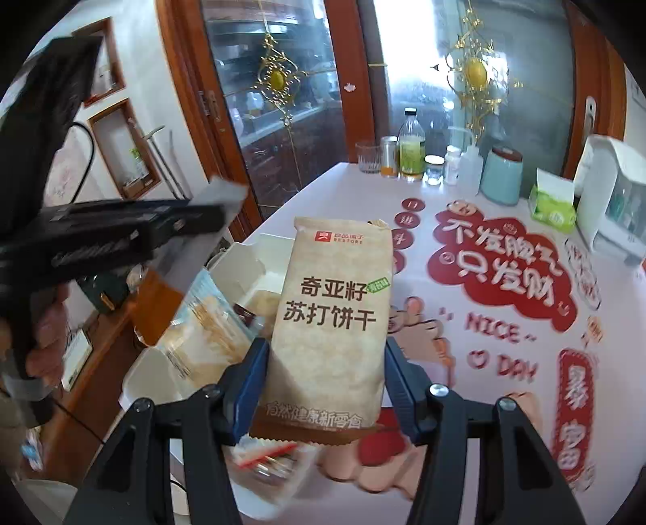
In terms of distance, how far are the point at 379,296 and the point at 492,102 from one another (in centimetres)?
67.1

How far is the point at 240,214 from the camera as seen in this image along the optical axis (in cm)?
125.0

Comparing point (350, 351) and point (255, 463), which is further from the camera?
point (255, 463)

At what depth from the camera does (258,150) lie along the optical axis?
3.054 ft

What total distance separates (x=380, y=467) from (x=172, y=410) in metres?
0.240

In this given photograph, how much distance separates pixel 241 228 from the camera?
1310 millimetres

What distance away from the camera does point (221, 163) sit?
1039 mm

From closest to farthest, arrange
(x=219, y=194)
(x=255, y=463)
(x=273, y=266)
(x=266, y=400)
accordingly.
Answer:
(x=266, y=400) < (x=219, y=194) < (x=255, y=463) < (x=273, y=266)

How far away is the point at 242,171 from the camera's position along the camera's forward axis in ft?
3.426

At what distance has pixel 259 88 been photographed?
2.270ft

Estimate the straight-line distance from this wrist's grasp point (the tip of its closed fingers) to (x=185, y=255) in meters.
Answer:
0.107

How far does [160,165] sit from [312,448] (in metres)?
1.374

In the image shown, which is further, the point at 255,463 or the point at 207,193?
the point at 255,463

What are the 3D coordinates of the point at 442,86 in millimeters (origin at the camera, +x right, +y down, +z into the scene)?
(309, -502, 444)

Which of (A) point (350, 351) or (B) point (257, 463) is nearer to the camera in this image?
(A) point (350, 351)

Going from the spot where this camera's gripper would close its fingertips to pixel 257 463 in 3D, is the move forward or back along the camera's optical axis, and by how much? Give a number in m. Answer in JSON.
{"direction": "forward", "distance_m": 0.063}

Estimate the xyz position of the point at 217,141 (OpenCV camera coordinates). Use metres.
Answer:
(-0.509, -0.650, 0.963)

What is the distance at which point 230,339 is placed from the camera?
26.5cm

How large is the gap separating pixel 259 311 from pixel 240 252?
106 mm

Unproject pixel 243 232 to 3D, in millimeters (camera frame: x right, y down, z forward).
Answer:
(-454, -259, 1326)

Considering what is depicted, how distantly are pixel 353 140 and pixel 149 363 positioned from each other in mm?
752

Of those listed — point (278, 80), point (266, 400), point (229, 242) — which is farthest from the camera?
point (229, 242)

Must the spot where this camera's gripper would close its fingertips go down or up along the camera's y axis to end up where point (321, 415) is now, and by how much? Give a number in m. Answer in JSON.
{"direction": "down", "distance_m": 0.025}

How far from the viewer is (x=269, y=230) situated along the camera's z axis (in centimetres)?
53.2

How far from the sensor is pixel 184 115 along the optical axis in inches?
32.73

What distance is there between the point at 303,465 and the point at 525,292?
41.7 centimetres

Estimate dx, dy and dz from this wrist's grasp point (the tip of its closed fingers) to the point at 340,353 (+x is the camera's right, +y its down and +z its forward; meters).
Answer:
(0.006, -0.002, -0.019)
